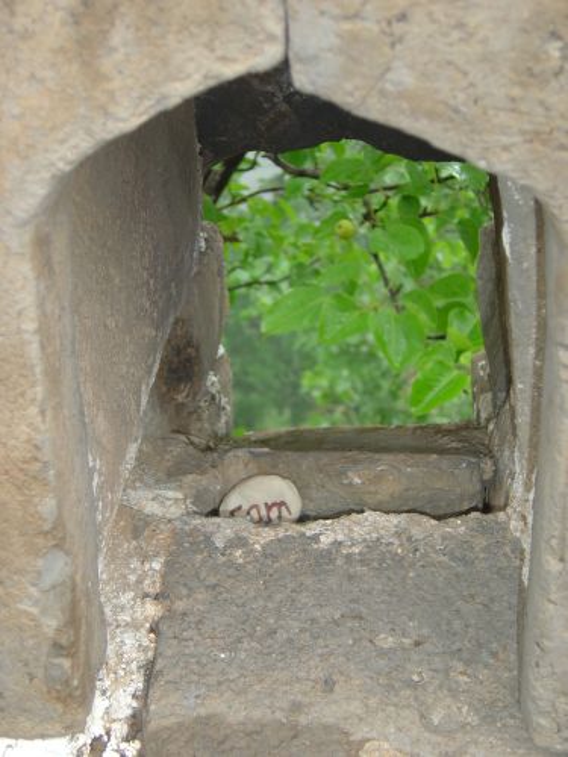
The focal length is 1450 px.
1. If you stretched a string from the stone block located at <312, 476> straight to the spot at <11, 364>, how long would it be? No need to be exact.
I'd say 45 centimeters.
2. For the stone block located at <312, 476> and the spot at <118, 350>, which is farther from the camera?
The stone block located at <312, 476> is the more distant one.
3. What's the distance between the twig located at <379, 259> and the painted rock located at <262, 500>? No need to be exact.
About 53 centimeters.
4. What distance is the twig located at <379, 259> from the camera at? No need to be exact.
Its depth is about 178 centimeters.
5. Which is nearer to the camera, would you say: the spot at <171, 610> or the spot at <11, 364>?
That would be the spot at <11, 364>.
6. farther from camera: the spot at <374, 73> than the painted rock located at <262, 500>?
nope
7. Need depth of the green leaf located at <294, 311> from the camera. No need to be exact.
Its depth is about 140 centimeters.
